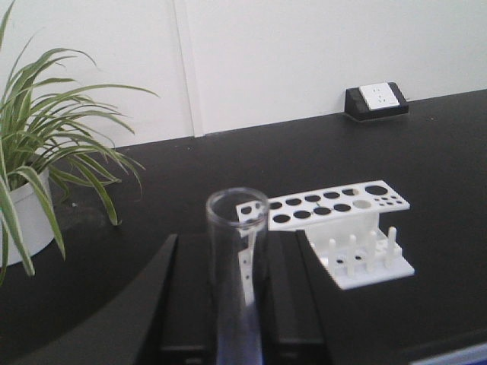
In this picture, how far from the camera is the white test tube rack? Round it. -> 50 cm.
